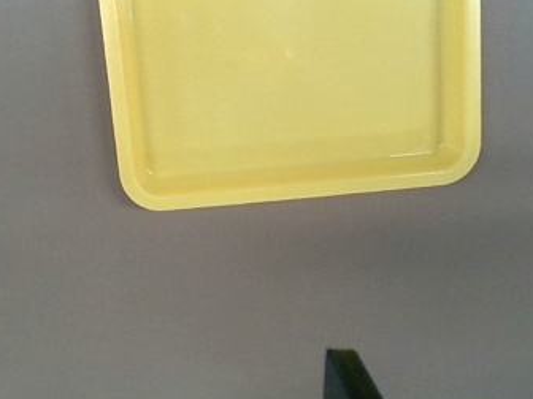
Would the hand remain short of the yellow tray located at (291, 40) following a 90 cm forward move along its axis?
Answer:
no
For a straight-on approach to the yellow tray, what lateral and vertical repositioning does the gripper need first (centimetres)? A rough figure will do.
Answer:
11 right, 10 up
